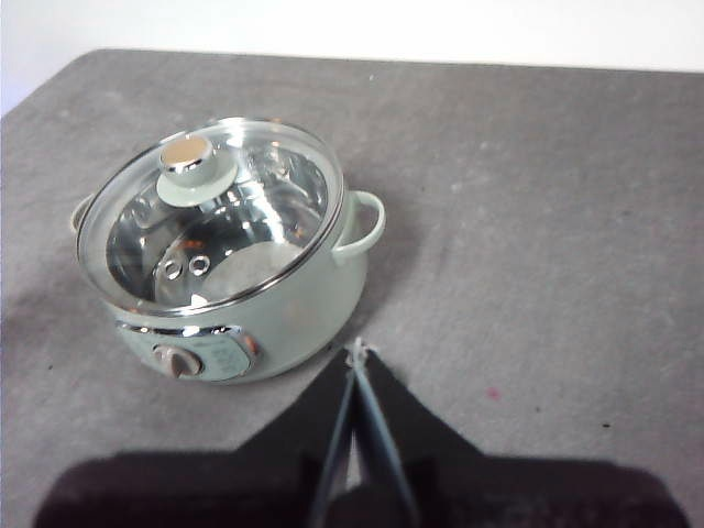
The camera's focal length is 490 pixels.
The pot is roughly 0.24 m across.
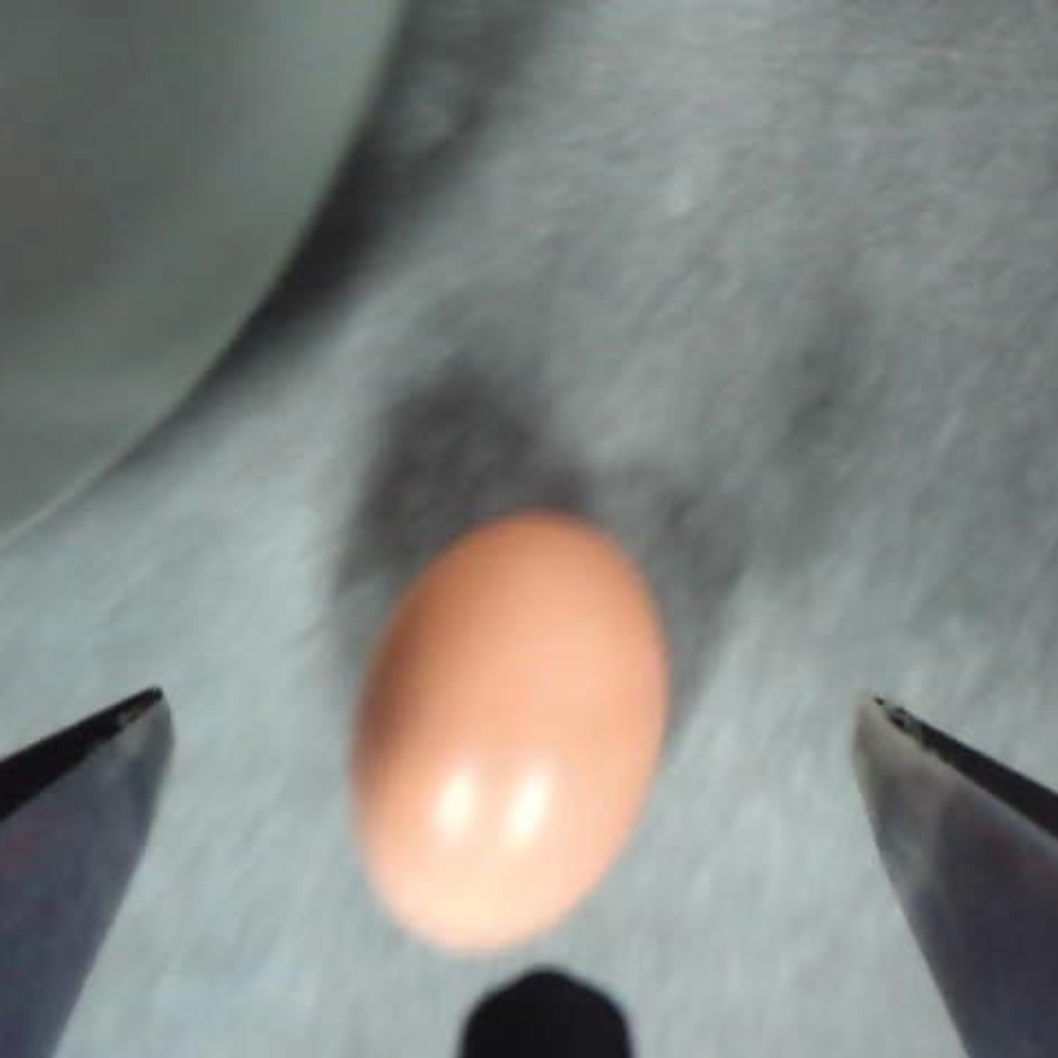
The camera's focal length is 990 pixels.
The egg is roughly 0.04 m across.
